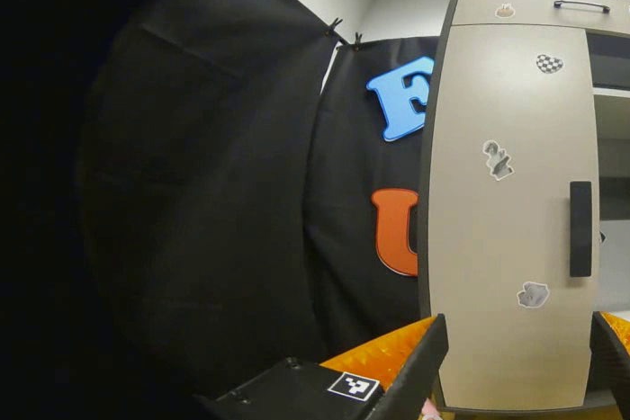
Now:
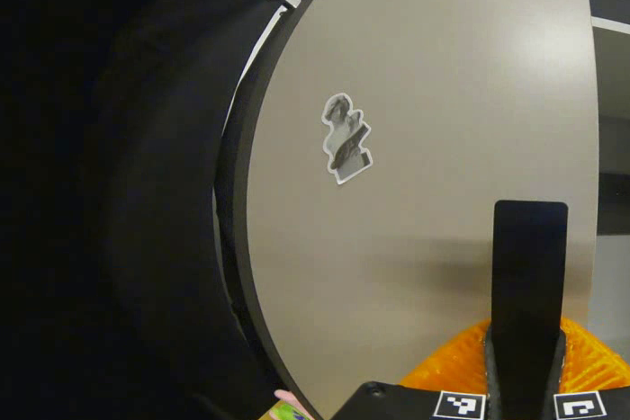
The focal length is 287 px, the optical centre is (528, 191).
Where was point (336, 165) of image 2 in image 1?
[494, 172]
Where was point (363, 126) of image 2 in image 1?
[506, 156]
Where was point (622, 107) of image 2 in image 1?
[624, 134]
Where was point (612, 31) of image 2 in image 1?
[605, 95]
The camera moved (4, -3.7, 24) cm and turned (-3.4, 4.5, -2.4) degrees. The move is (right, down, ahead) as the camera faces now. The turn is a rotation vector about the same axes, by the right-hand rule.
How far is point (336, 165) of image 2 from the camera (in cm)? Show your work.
Same point in image 1: (494, 172)
Lens distortion: too large to triangulate
Depth by eye ≈ 15.5 cm
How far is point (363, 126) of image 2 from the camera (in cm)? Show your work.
Same point in image 1: (506, 156)
Lens distortion: too large to triangulate
Depth by eye ≈ 15.8 cm
